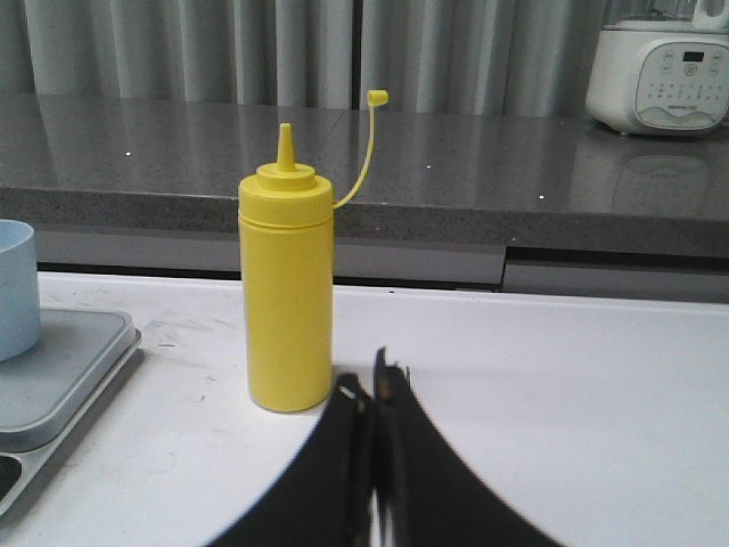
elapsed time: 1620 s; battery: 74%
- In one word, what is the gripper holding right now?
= Nothing
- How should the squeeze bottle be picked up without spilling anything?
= Grip its body gently, keep it upright
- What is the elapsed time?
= The elapsed time is 1620 s.
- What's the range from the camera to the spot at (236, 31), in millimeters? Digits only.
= 1105
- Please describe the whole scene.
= A yellow squeeze bottle with a pointed tip and a cap on a strap stands on a white surface, with dark gripper fingers in front of it. A light-blue cup sits on a grey, flat object at the left. Behind them is a dark, shiny counter with a white appliance on it and a grey curtain-like backdrop.
